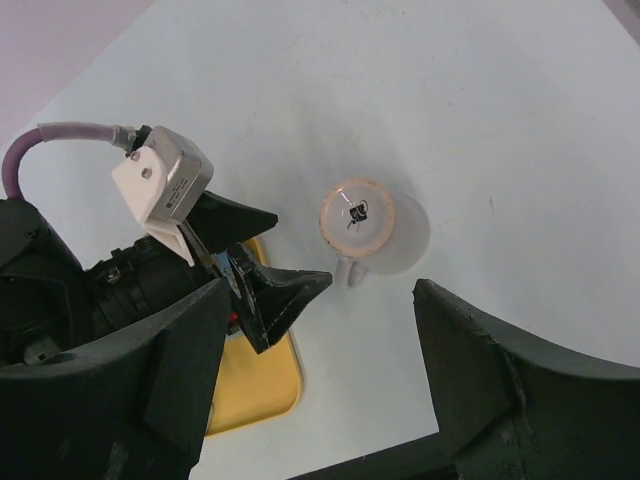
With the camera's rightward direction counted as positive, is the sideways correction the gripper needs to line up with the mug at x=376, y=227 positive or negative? Positive.
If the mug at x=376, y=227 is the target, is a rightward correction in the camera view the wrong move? No.
